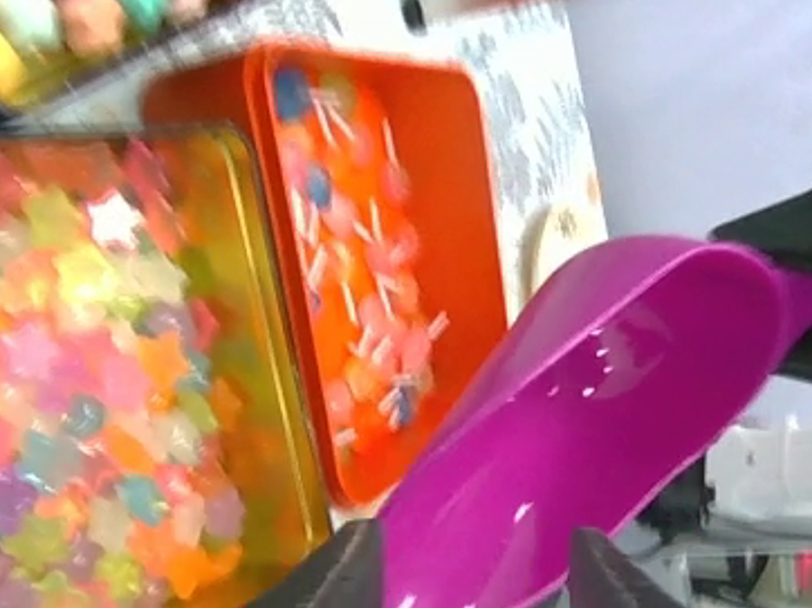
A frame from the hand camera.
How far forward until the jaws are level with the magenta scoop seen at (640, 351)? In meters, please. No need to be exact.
It's 0.07 meters.
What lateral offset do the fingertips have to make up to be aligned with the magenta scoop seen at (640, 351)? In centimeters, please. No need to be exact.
4 centimeters right, more or less.
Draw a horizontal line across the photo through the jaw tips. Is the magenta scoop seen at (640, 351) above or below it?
In the photo, the magenta scoop seen at (640, 351) is above the jaw tips.
